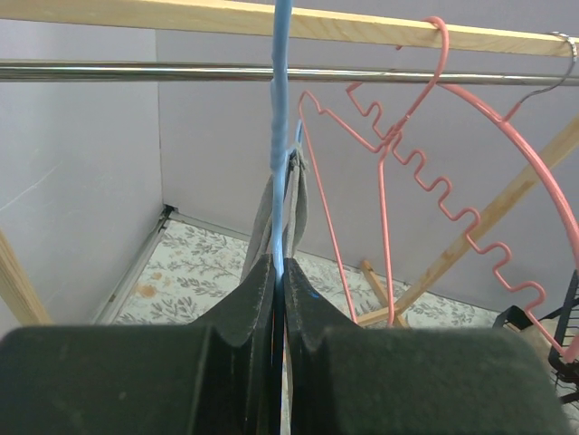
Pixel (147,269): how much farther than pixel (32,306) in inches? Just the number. 17.5
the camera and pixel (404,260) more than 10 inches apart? yes
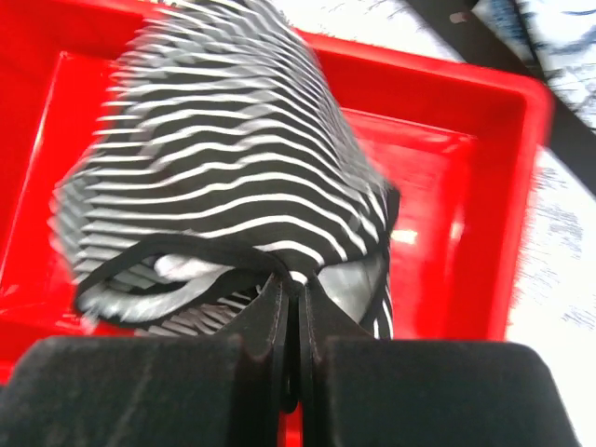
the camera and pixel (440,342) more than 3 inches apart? no
